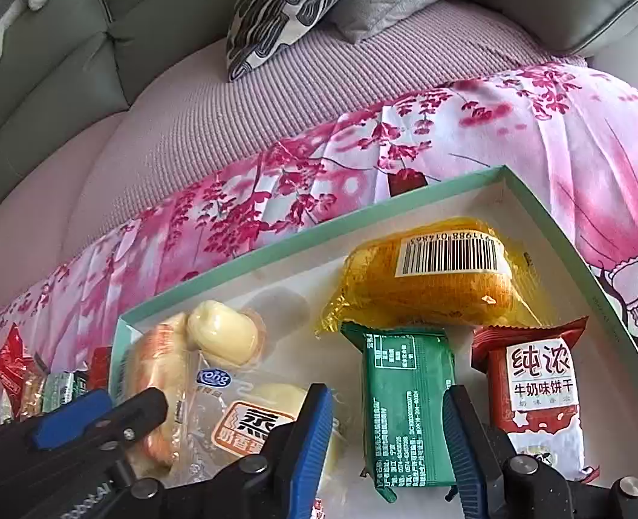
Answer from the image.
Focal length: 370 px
Input: I want to know how far the yellow packet located at 437,275 is from pixel 346,247. I need it in cm.
Output: 8.9 centimetres
Input: Where in the image do you see a red-and-white packet, and how far from the camera (in cm)?
Output: 540,389, 13.0 centimetres
Input: For pixel 475,428 and pixel 496,170, which is farther from the camera?
Output: Pixel 496,170
Input: Does the photo show a green packet? Answer yes or no.
Output: Yes
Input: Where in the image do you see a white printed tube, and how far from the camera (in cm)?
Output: Not in this picture
